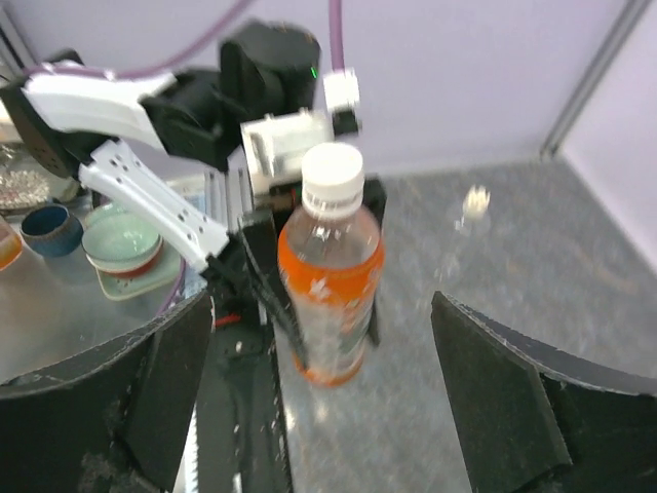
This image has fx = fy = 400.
For the small green light at (313, 72) versus the surface at (190, 168), the deeper object is the surface at (190, 168).
The difference in camera distance, the surface at (499, 257) minus the surface at (536, 379), is 26.1 inches.
Looking through the camera, the surface at (407, 196) is about 32.5 inches away.
The surface at (413, 70) appears at a camera distance of 29.4 inches.
Comparing the surface at (337, 171) with the surface at (409, 166), the object at greater depth is the surface at (409, 166).
The distance separating the small green light at (313, 72) and the surface at (536, 379) is roughly 10.0 inches.
In the real scene, the surface at (407, 196) and the surface at (190, 168) are separated by 17.7 inches, point to point.
In the real scene, the surface at (499, 257) and the surface at (413, 70) are separated by 15.1 inches, point to point.
